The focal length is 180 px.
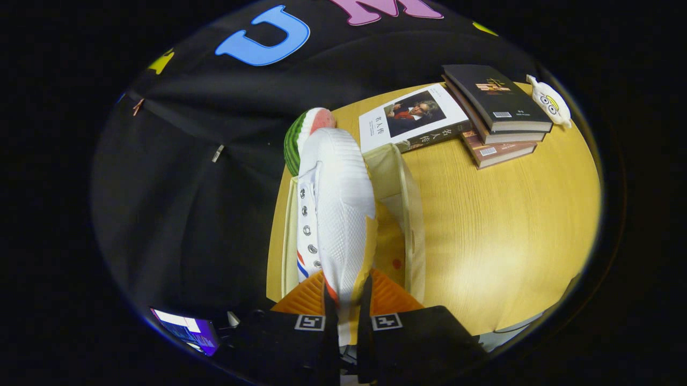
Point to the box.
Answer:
(411, 225)

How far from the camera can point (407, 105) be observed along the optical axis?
0.37 meters

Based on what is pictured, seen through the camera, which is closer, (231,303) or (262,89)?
(262,89)

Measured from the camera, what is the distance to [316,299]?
9.1cm

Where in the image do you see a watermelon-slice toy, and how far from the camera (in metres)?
(300, 137), 0.451 metres

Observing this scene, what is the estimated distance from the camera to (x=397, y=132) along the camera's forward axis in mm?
372

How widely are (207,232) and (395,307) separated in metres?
0.98

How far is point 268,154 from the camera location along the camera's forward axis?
0.97m

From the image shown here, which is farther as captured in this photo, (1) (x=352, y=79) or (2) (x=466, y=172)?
(1) (x=352, y=79)

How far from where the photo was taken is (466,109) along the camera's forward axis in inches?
10.71

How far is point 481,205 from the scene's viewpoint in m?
0.27

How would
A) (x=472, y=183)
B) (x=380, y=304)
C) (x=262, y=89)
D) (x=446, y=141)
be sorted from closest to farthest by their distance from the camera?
(x=380, y=304), (x=472, y=183), (x=446, y=141), (x=262, y=89)

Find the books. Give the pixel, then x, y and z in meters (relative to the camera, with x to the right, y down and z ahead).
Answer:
(483,116), at (0.244, -0.174, 0.209)

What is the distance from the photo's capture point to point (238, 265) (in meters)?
0.78

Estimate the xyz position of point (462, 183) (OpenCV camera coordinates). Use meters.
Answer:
(0.237, -0.039, 0.309)

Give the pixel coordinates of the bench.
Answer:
(510,214)

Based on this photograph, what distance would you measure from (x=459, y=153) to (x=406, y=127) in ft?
0.46

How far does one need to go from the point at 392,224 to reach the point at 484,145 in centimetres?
27.9

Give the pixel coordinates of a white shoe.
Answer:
(335, 214)

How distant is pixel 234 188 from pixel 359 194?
1027mm

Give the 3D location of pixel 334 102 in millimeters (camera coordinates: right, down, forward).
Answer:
(-59, -496, 671)

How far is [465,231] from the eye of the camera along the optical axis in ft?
0.91
